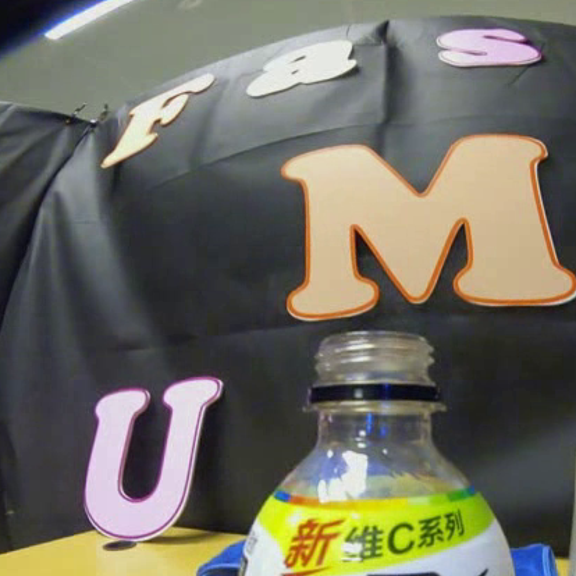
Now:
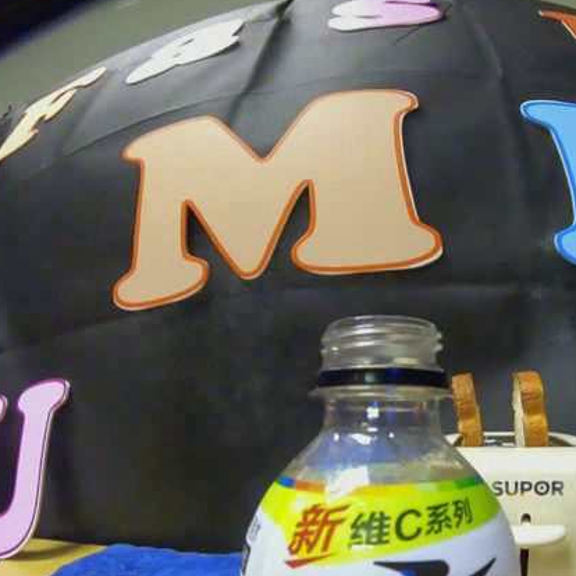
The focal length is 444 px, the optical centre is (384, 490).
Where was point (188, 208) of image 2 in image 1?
[356, 232]
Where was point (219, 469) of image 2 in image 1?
hidden
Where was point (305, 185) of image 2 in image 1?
[461, 223]
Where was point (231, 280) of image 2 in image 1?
[399, 302]
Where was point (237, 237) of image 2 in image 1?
[404, 264]
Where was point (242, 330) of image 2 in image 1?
hidden
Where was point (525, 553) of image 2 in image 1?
out of view
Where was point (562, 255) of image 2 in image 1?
out of view
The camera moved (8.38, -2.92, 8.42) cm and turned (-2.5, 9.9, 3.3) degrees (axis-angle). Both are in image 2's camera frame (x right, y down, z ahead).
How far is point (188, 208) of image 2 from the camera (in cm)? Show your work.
Match in image 1: (356, 232)
Lens distortion: too large to triangulate
Estimated depth ≈ 43.2 cm
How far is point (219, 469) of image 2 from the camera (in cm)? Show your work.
Match in image 1: hidden, so can't triangulate
Estimated depth ≈ 53.2 cm
